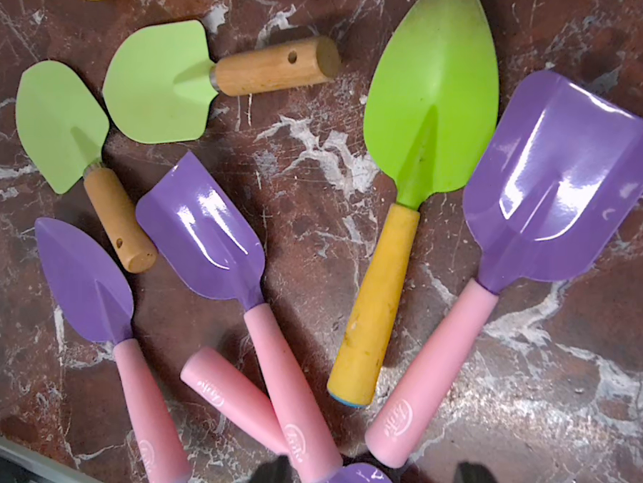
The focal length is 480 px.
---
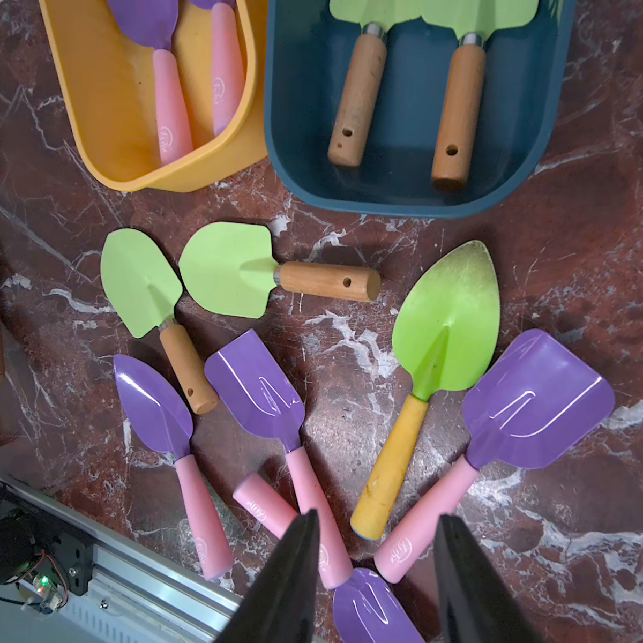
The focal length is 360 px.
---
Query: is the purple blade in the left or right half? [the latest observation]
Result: right
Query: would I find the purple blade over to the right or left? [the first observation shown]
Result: right
